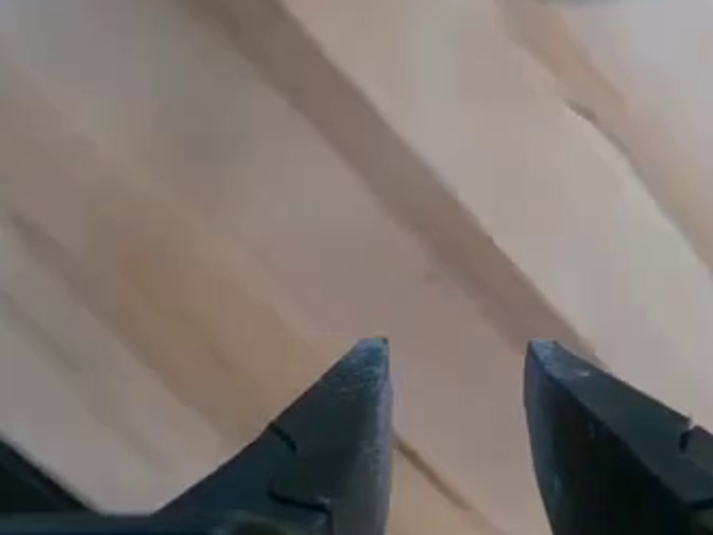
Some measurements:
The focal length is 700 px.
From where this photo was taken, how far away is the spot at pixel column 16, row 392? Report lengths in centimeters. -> 13.4
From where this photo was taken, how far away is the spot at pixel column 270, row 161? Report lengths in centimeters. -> 13.8
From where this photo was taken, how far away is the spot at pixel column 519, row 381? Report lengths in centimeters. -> 15.7
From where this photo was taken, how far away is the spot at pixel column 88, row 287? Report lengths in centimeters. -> 13.4
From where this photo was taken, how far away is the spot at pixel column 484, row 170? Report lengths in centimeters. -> 14.8
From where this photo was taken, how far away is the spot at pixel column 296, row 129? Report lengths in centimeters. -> 13.8
